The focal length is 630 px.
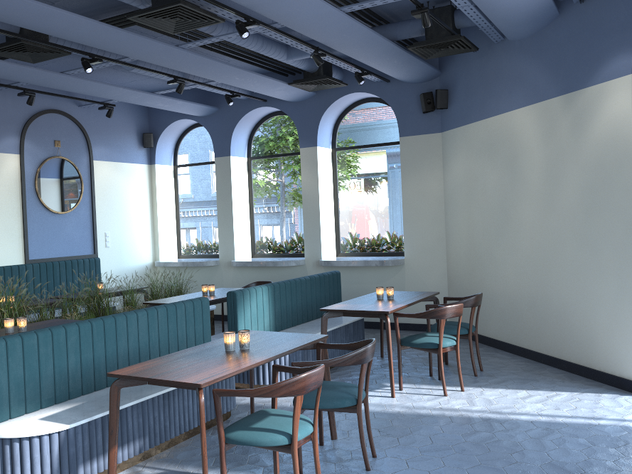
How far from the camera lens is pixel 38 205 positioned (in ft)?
29.2

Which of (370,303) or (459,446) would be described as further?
(370,303)

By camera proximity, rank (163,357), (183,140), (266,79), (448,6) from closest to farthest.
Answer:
1. (163,357)
2. (448,6)
3. (266,79)
4. (183,140)

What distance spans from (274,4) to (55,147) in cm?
535

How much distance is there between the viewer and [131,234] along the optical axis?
10.5 metres

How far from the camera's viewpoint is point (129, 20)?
6646 millimetres

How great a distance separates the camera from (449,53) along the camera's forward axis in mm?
7078

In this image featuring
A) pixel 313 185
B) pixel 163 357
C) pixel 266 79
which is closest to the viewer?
pixel 163 357

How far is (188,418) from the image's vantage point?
461 centimetres

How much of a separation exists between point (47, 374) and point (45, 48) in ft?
12.3

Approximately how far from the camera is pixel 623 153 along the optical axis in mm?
5410

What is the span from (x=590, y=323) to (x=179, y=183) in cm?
754

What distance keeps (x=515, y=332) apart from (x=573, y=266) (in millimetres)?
1274

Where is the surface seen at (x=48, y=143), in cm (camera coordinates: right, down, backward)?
(-390, -136, -909)

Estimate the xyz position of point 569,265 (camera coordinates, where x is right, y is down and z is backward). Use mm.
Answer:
(2437, 273, -6150)

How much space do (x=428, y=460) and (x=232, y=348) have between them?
4.78 feet

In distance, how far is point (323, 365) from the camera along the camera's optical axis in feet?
11.3

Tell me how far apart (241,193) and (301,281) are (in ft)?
12.4

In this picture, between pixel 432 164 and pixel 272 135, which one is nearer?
pixel 432 164

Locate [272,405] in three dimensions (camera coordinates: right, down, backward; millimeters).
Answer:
(-263, 1019, -3821)

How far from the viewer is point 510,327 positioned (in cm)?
715

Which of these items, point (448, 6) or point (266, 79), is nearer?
point (448, 6)

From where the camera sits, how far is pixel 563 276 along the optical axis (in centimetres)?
624
